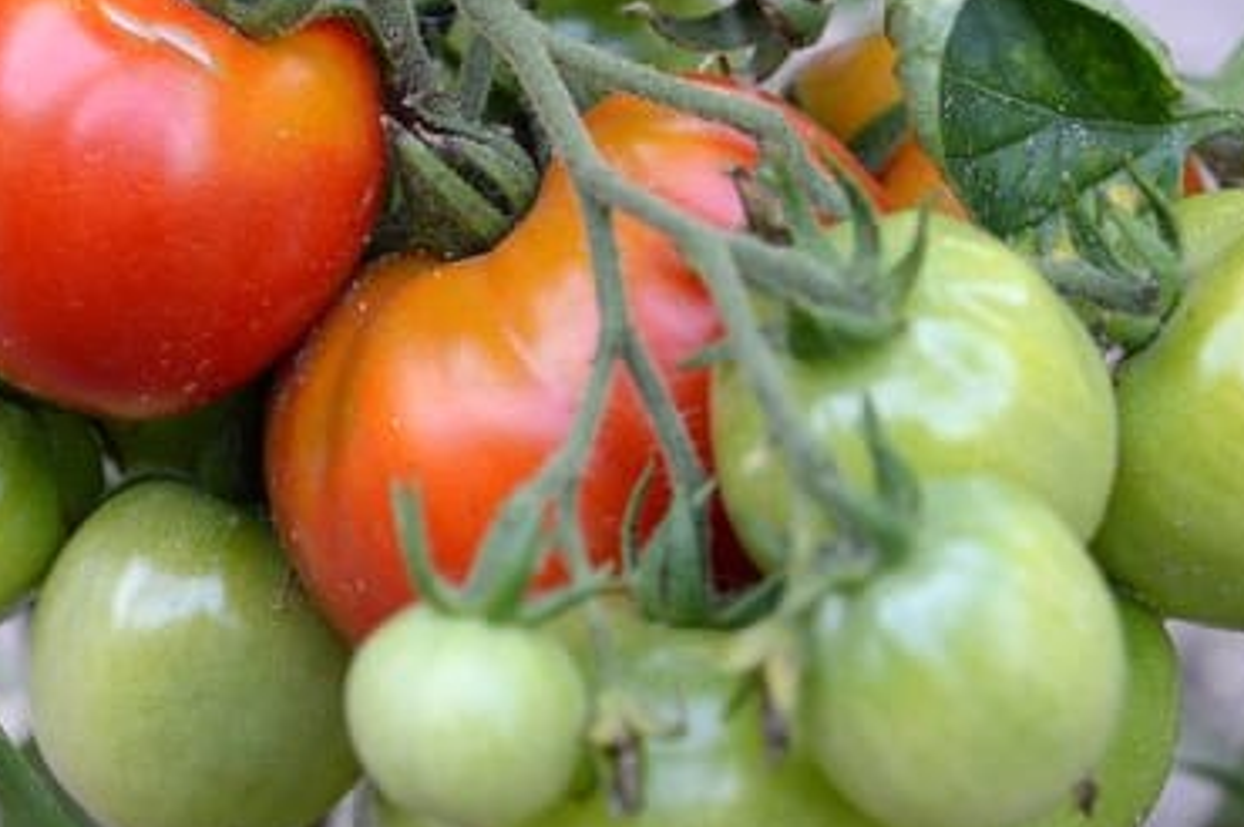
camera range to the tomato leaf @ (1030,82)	46.8 cm
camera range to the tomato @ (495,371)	43.1 cm
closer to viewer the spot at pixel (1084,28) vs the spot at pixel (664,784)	the spot at pixel (664,784)
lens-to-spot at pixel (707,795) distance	39.9 cm
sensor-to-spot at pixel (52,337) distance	45.2 cm
